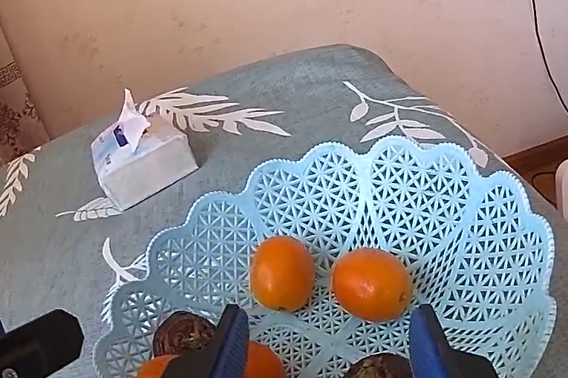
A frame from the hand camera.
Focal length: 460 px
Is the sorted fruit at (282,271) more than 46 millimeters wide, edge to edge? Reply YES or NO.
NO
What depth would a depth sensor at the camera report for the sorted fruit at (282,271) (mm)? Just the number.
239
Along the viewing direction, how far away is the light blue lattice basket at (476,250) (mm)? Just the number.
217
